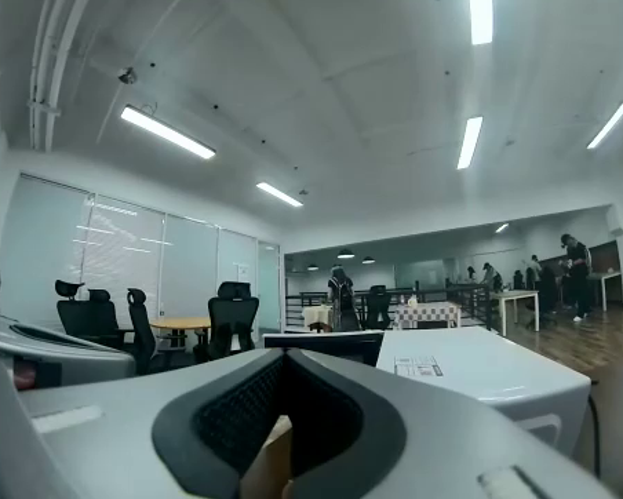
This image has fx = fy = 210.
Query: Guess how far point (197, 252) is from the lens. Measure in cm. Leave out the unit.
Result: 340.7
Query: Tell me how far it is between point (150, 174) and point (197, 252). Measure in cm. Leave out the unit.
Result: 164.0
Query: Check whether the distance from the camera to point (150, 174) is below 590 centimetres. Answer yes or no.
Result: Yes.
